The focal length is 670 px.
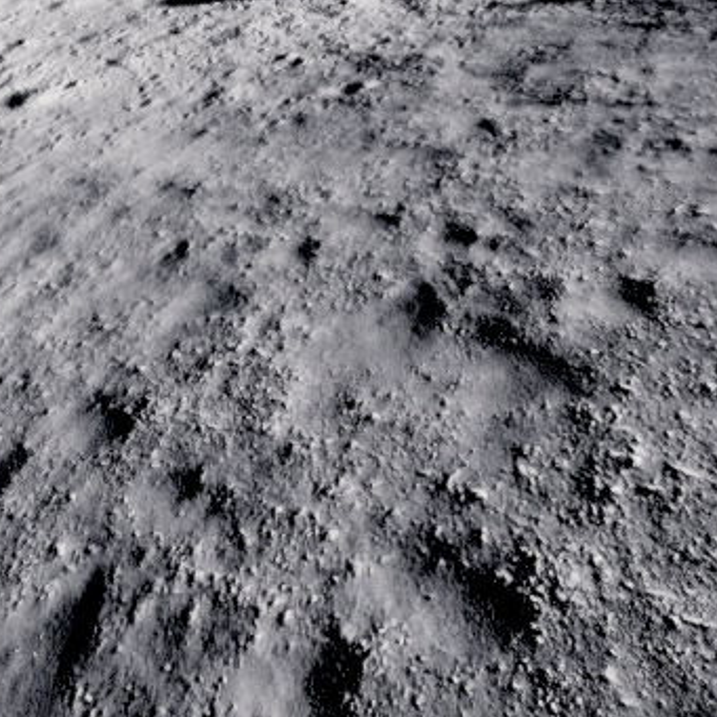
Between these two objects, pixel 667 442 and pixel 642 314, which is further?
pixel 642 314

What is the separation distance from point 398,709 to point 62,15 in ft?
88.6

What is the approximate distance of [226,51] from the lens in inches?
773

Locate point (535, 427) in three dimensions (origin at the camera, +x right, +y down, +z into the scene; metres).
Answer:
(1.30, 0.52, 4.80)

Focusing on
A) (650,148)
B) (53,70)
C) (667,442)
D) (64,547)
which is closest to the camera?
(667,442)

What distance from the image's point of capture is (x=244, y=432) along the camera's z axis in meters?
5.76

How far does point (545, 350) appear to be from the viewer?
18.2 ft

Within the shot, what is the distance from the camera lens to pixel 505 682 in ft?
10.8

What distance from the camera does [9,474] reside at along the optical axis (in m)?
6.22

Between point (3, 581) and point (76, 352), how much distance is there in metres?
3.22

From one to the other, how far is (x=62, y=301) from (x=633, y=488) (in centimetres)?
746

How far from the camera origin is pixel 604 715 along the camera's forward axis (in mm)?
2989

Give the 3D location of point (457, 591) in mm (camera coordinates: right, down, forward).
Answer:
(594, 1400, 3828)

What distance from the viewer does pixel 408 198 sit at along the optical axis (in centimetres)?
900

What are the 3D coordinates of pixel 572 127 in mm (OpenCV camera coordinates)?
(3020, -3148, 9702)

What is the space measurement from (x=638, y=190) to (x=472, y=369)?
11.1 ft

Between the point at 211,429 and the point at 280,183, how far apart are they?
226 inches

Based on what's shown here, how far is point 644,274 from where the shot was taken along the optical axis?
604 centimetres

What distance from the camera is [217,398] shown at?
20.6 feet

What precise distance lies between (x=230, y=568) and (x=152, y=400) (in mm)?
2486

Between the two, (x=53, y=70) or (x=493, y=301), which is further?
(x=53, y=70)

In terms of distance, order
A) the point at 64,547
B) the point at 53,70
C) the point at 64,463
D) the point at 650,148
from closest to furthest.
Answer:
the point at 64,547 < the point at 64,463 < the point at 650,148 < the point at 53,70

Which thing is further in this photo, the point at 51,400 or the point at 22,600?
the point at 51,400
